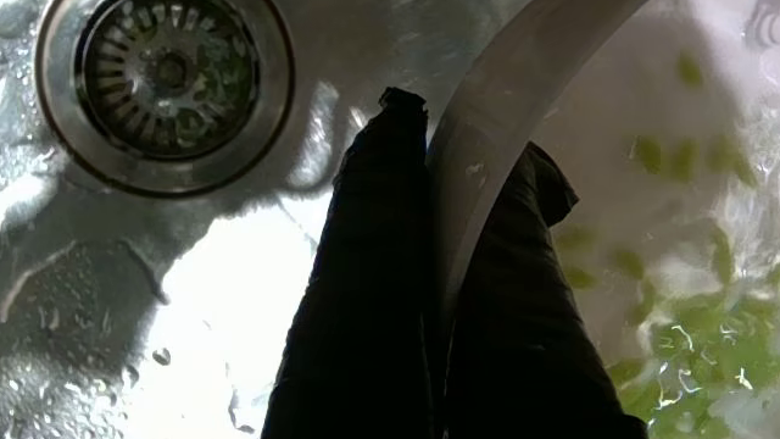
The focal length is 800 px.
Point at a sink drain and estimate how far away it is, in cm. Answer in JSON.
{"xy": [167, 66], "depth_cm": 37.0}
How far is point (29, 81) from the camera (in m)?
0.359
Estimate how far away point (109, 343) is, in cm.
38.9
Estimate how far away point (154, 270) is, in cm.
38.5
